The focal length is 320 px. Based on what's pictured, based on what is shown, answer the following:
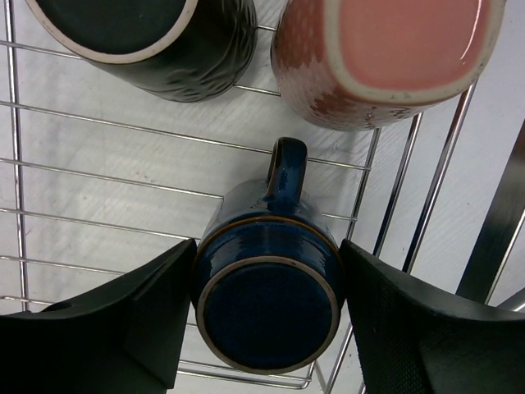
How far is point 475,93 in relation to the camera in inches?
7.43

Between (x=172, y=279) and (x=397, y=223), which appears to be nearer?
(x=172, y=279)

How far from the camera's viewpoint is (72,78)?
188 millimetres

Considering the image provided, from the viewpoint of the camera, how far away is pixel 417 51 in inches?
3.03

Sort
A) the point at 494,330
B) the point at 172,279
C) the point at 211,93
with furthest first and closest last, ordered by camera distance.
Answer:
the point at 211,93
the point at 172,279
the point at 494,330

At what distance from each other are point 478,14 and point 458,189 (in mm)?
155

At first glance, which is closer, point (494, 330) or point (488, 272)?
point (494, 330)

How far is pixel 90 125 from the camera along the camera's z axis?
0.196 metres

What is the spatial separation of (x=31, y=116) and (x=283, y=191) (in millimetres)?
172

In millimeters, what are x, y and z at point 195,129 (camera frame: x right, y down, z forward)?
(-45, -44, 197)

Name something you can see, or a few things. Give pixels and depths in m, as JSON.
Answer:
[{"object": "pinkish speckled mug", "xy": [385, 57], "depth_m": 0.078}, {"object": "dark blue mug", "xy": [267, 304], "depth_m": 0.105}, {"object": "black mug", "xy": [165, 42], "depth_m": 0.085}]

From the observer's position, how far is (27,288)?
22.9 cm

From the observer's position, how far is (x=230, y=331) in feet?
0.354

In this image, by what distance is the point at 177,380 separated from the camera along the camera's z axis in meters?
0.256

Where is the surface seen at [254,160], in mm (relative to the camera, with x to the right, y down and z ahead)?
(-9, -26, 202)

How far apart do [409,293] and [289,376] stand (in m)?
0.206

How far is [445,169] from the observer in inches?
4.84
